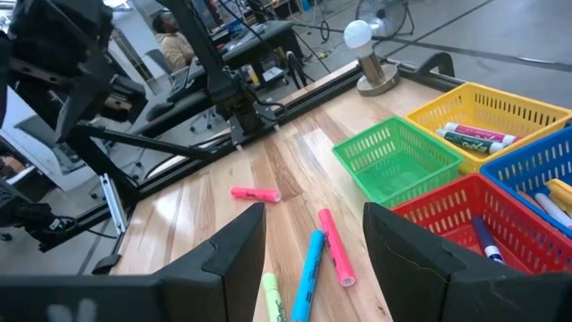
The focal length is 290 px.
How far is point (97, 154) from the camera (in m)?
0.670
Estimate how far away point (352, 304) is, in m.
0.303
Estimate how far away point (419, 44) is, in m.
3.010
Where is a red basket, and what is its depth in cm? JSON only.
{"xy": [534, 247], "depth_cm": 24.6}
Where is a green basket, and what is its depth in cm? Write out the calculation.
Position in the image: (398, 162)
Edge pixels: (357, 182), (437, 140)
Size in pixels = sqrt((437 - 357)**2 + (182 - 140)**2) = 90 px
Real size ~ 13.2 cm
Distance from the camera = focal length * real size / size in pixels = 290 * 13.2 / 90 = 42.5 cm
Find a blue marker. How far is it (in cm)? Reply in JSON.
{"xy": [302, 303], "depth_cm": 31.2}
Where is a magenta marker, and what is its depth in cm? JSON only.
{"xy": [475, 132], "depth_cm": 39.2}
